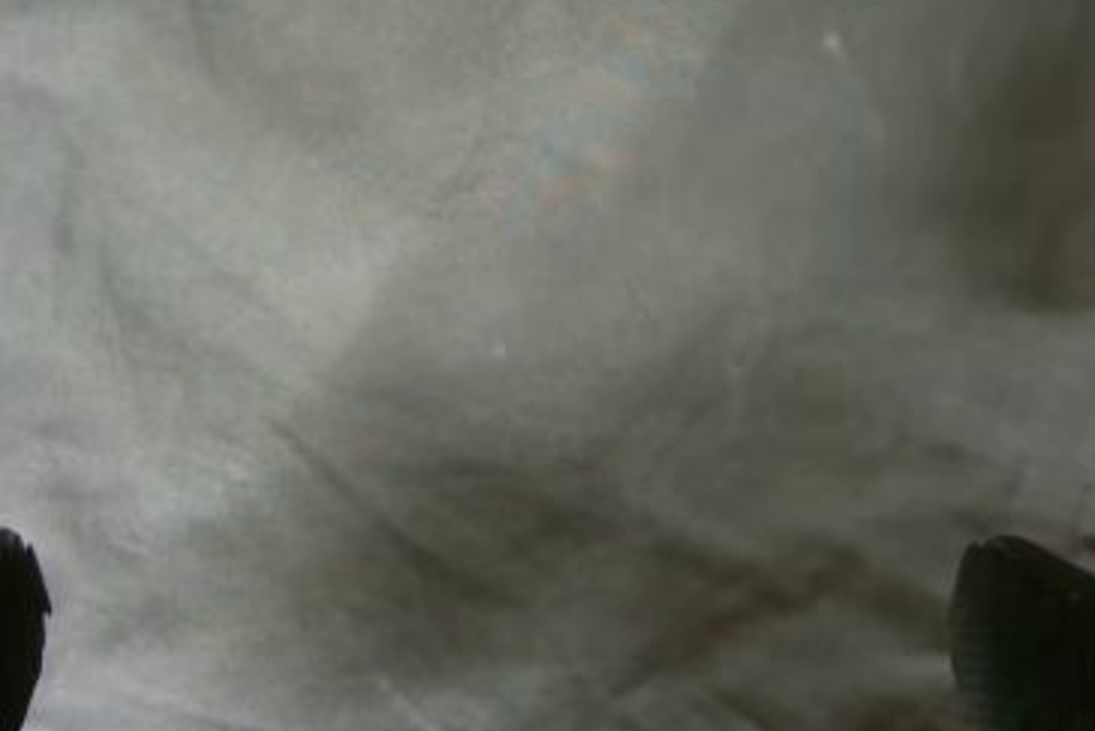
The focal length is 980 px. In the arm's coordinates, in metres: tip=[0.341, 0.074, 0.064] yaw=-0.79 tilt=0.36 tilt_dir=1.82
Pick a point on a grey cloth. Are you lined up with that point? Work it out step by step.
Grey cloth: at (515, 172)
Going straight down, the gripper lands at: (635, 336)
Offset right in the picture: about -0.021 m
Offset up in the picture: about 0.025 m
Picture right, in the arm's axes = (cos(yaw), sin(yaw)) = (cos(-0.79), sin(-0.79)) = (0.704, -0.710)
Picture up, in the arm's axes = (-sin(yaw), cos(yaw)) = (0.710, 0.704)
Move = offset right * picture right + offset up * picture up = -0.021 * (0.704, -0.710) + 0.025 * (0.710, 0.704) = (0.003, 0.033) m
Goal = tip + move = (0.341, 0.074) + (0.003, 0.033) = (0.344, 0.107) m
Length of the move = sqrt(0.003^2 + 0.033^2) = 0.033 m
Lined up (within 0.02 m)? 0.033 >= 0.02, so no
